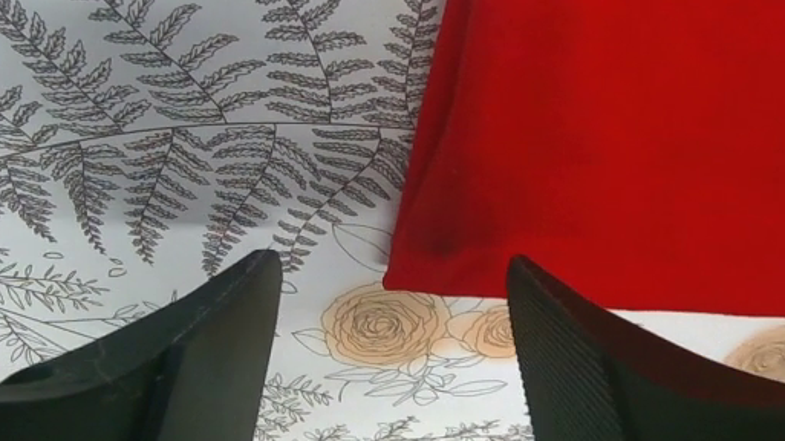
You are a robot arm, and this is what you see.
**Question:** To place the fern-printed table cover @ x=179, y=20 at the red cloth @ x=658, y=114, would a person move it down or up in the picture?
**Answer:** down

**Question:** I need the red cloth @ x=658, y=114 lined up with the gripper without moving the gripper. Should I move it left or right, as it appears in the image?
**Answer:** left

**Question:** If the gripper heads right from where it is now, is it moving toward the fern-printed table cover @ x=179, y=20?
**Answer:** no

